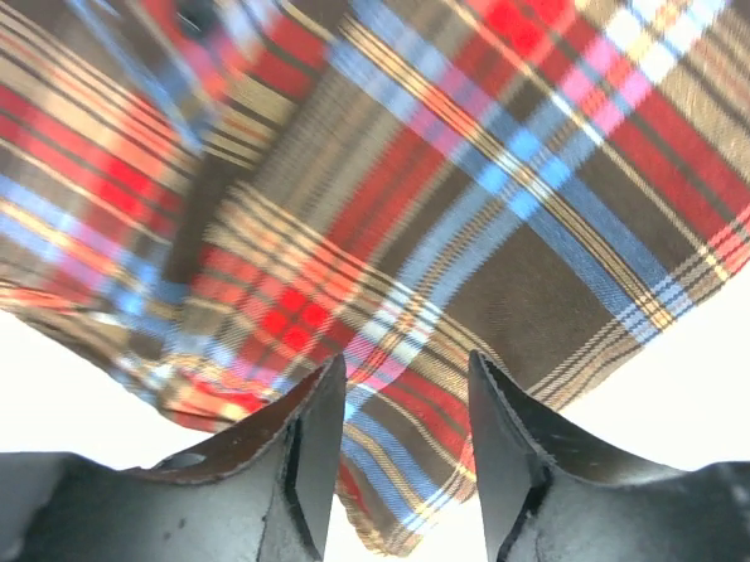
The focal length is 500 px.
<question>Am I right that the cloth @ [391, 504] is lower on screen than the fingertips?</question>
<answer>Yes.</answer>
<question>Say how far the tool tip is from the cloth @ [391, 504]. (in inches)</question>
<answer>Roughly 3.5 inches.</answer>
